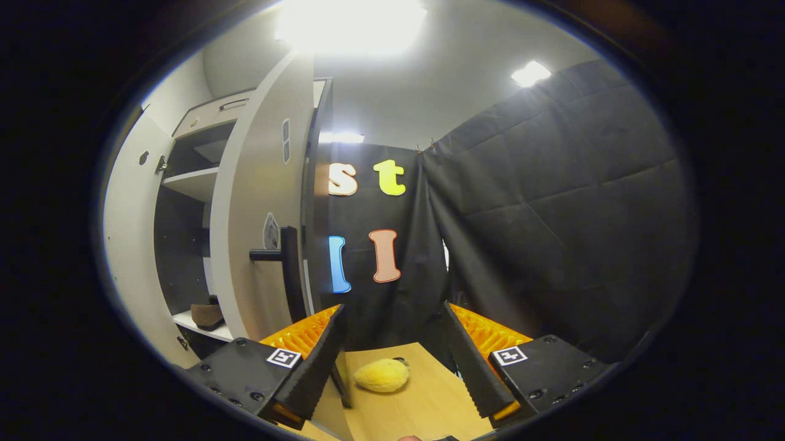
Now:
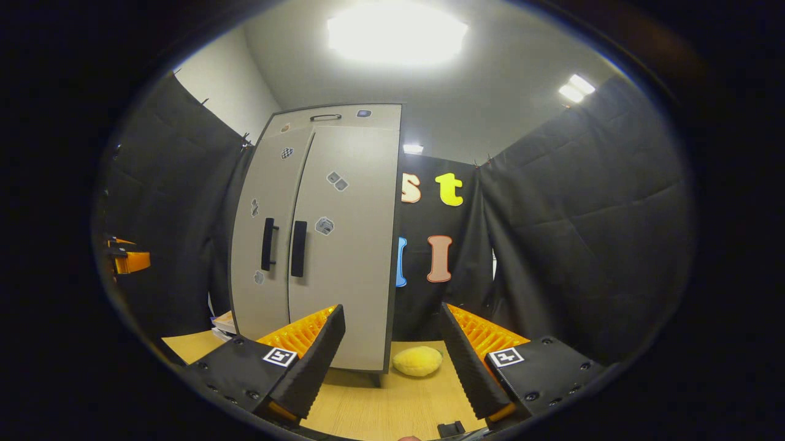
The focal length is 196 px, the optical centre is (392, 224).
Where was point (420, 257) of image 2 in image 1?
[362, 256]
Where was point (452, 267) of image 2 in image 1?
[400, 263]
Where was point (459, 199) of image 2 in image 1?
[401, 188]
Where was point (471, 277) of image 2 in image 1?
[423, 272]
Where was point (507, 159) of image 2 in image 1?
[453, 142]
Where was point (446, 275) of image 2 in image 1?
[395, 273]
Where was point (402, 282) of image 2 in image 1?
[345, 287]
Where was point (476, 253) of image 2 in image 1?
[425, 245]
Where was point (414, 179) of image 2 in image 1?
[350, 168]
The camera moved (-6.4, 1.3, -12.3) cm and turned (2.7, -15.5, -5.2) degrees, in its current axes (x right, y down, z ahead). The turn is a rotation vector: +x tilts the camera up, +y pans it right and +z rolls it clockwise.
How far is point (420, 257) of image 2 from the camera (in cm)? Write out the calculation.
In image 1: (362, 256)
Lens distortion: small
Corrected for the turn = (362, 256) rotated by (-2.7, 15.5, 5.2) degrees = (412, 265)
Parallax in x = 412 - 420 = -8 px, too small to triangulate
Depth by eye ≈ 105.3 cm
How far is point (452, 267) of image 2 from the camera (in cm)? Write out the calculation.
In image 1: (400, 263)
Lens distortion: too large to triangulate
Depth by eye ≈ 109.7 cm
